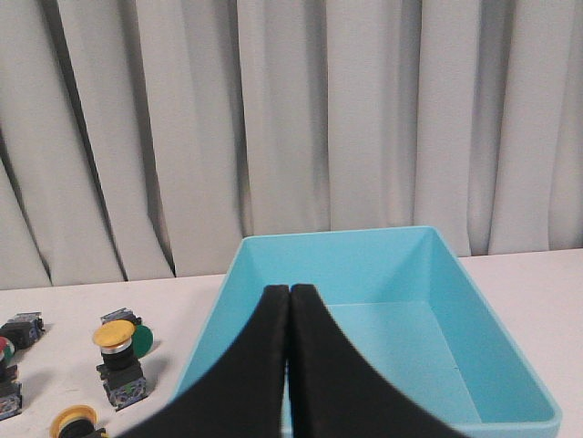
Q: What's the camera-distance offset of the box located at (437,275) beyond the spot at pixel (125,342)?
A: around 9.1 centimetres
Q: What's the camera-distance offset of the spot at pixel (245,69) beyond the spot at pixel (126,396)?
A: around 13.6 centimetres
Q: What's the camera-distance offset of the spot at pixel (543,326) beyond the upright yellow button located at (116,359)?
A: around 8.4 centimetres
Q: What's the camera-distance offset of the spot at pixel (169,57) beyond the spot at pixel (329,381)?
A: around 49.8 centimetres
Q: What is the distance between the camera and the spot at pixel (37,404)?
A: around 46.3 centimetres
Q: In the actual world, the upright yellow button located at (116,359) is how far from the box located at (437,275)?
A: around 35.6 centimetres
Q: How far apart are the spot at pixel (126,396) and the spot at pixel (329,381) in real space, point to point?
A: around 43.8 centimetres
